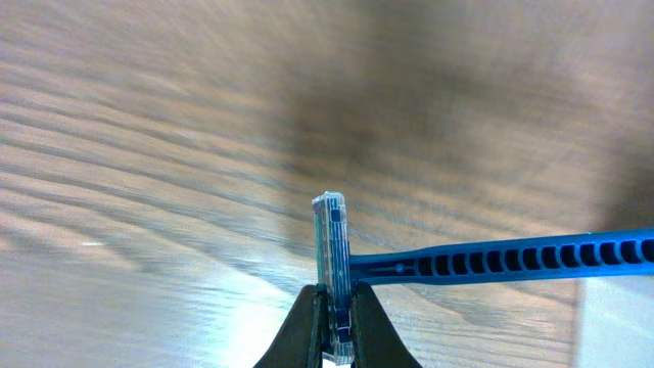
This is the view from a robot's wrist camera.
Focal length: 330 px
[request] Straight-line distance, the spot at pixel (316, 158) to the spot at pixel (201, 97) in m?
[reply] about 0.062 metres
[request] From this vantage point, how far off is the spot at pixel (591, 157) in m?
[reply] about 0.159 metres
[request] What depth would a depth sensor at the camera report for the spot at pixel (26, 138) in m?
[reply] about 0.158 metres
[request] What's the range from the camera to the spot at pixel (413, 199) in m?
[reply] about 0.159 metres
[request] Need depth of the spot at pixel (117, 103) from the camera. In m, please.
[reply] about 0.158 metres
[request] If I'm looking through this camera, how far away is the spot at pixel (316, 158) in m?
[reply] about 0.158 metres
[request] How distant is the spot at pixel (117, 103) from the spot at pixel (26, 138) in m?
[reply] about 0.047 metres
